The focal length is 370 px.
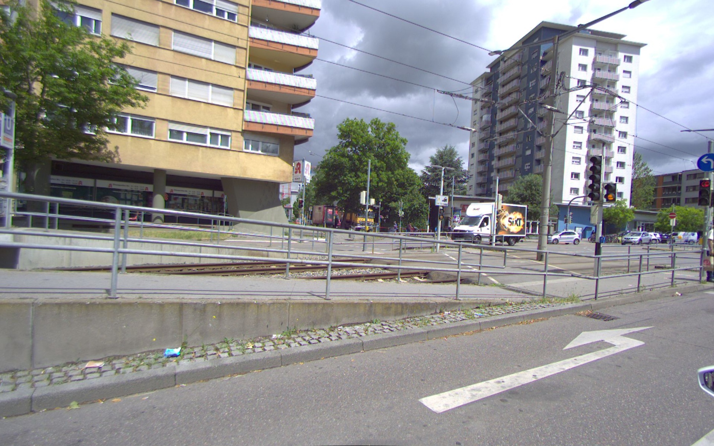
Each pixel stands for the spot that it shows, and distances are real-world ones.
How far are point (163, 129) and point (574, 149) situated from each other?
228 feet

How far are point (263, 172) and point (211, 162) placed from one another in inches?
139

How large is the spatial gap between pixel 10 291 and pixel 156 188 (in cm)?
2285

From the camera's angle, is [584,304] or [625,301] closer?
[584,304]

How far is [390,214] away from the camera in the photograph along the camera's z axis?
6612cm

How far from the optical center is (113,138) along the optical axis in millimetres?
21887

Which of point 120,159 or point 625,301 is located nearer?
point 625,301

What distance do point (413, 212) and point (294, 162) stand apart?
39.4 meters

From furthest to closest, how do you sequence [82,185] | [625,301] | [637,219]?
[637,219] → [82,185] → [625,301]

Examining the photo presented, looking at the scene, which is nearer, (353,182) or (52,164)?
(52,164)

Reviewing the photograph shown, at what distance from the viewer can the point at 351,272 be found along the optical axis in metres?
10.1

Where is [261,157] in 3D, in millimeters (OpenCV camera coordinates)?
(-6943, -4647, 25953)

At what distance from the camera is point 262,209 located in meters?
27.2

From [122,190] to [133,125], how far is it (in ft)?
16.8

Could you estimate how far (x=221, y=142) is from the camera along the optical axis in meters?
24.9

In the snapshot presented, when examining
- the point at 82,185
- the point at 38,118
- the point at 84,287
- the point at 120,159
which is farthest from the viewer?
the point at 82,185

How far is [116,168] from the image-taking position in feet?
82.4

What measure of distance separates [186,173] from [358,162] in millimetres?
16528

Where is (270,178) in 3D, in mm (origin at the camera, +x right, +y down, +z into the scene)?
(-6664, -3386, 27505)

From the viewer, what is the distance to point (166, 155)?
23.2m

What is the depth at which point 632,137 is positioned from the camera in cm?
7011

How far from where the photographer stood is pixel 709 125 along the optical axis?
29.8m

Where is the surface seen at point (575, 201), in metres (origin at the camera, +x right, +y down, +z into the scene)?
(37.38, -4.00, 63.32)
